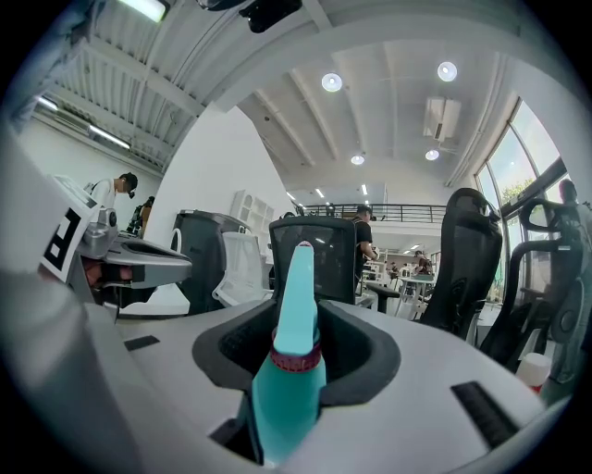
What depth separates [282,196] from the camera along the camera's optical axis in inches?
160.06

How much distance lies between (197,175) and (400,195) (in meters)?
6.108

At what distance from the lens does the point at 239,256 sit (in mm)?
918

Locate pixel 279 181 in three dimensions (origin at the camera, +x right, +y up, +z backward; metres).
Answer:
(-0.509, 1.512, -3.946)

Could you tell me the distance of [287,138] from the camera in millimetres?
5585

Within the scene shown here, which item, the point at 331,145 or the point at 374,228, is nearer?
the point at 374,228

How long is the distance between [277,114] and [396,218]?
6136 mm

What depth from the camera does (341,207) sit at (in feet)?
19.772

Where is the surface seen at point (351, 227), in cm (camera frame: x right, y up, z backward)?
(18.9, 2.1, -46.1)

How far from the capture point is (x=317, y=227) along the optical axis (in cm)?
54.8

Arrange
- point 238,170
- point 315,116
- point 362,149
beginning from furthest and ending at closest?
point 362,149 → point 315,116 → point 238,170

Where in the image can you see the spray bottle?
[289, 390]

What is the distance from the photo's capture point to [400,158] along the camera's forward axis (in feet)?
14.602

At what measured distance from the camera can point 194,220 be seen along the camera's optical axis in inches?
41.33

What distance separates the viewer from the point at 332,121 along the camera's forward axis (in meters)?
4.424

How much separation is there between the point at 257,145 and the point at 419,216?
5.691 meters

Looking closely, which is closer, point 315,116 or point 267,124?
point 315,116

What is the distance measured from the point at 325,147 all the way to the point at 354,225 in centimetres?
670.6
